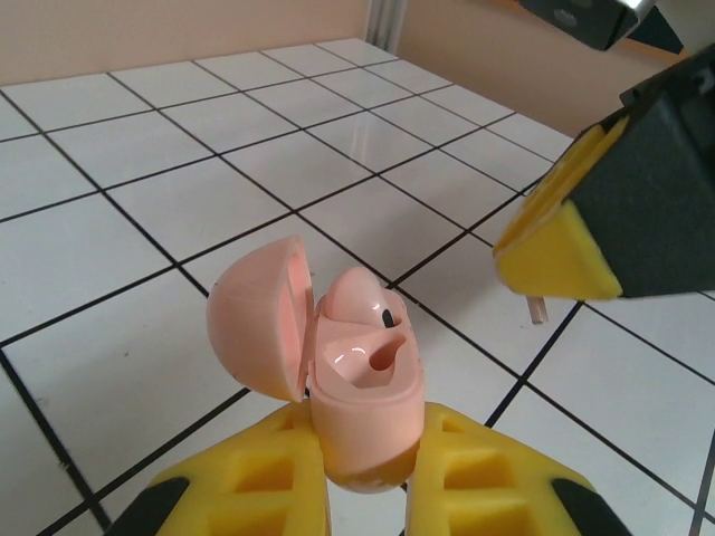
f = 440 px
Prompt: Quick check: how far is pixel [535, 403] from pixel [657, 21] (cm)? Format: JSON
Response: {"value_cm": 50.4}

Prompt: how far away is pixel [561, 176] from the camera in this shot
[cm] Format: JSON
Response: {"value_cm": 16.4}

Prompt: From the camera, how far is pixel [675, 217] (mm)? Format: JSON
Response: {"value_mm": 121}

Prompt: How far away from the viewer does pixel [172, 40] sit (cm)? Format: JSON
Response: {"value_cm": 49.8}

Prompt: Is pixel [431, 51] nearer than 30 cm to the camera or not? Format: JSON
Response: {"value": false}

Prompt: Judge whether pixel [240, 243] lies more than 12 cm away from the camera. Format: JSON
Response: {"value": true}

